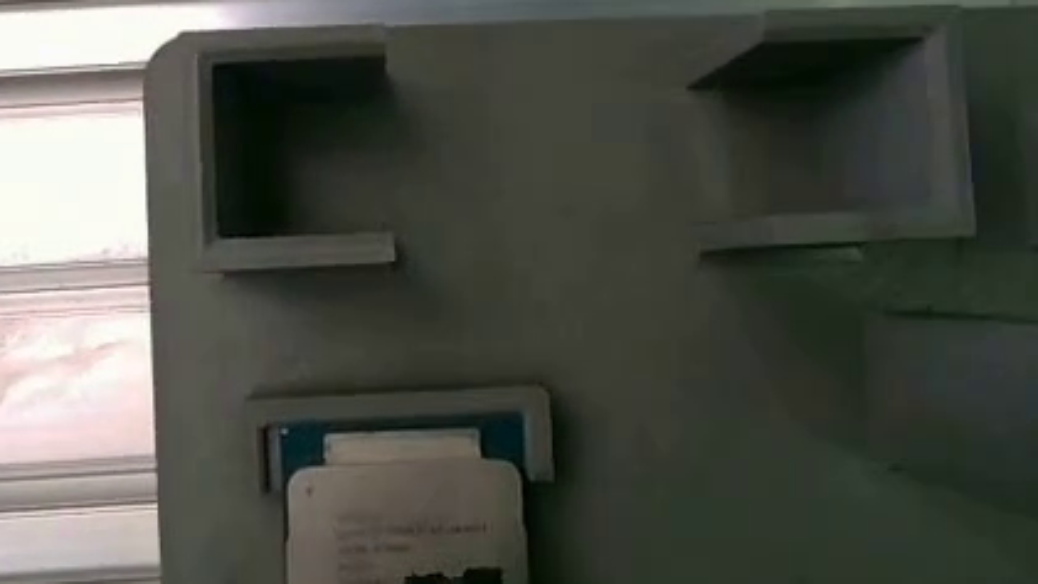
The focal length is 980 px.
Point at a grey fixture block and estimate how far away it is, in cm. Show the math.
Location: (834, 141)
Edges: (701, 135), (965, 118)
Size in pixels = sqrt((965 - 701)**2 + (135 - 118)**2) = 265 px
Physical size ~ 4.9 cm
Depth = focal length * physical size / size in pixels = 980 * 4.9 / 265 = 18.1 cm
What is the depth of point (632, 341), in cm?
19.4
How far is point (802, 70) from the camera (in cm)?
18.0
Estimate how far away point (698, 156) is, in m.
0.195
